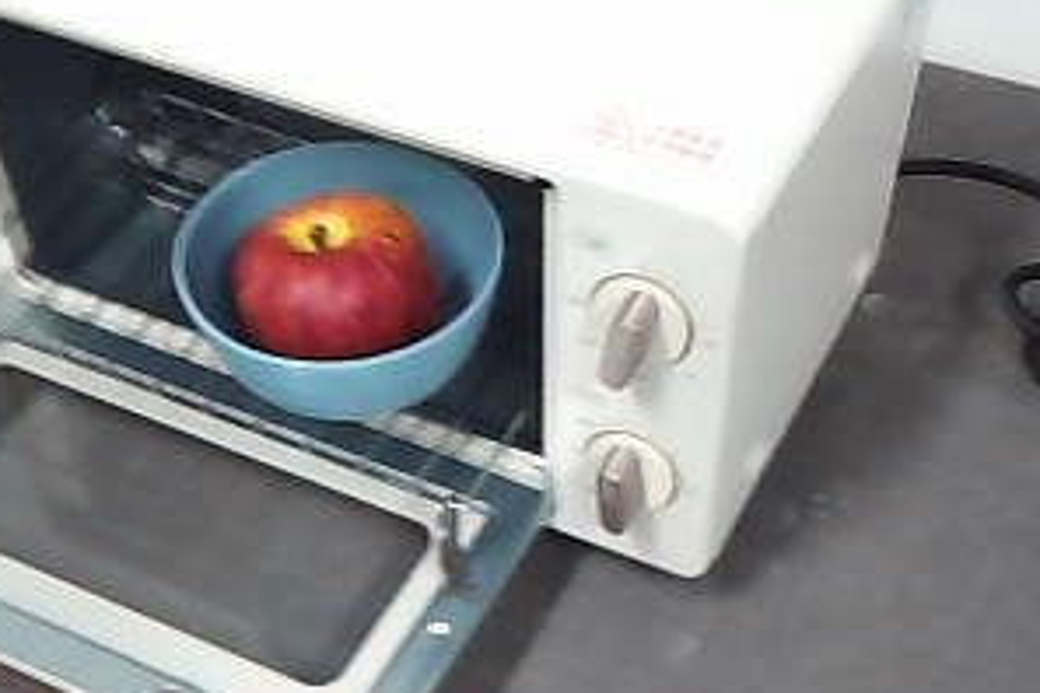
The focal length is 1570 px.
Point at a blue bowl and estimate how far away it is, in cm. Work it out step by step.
Location: (337, 390)
Endpoints: (176, 280), (495, 280)
Size in the image = 495 - 176 = 319 px
True size ≈ 11.6 cm
Distance = focal length × true size / size in the image = 1570 × 11.6 / 319 = 57.1 cm
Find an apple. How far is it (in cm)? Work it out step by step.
Location: (330, 274)
Endpoints: (237, 295), (429, 256)
Size in the image = √((429 - 237)² + (295 - 256)²) = 196 px
True size ≈ 7.0 cm
Distance = focal length × true size / size in the image = 1570 × 7.0 / 196 = 56.1 cm
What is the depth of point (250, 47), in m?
0.53
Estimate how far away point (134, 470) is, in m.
0.69
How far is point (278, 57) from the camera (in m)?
0.53
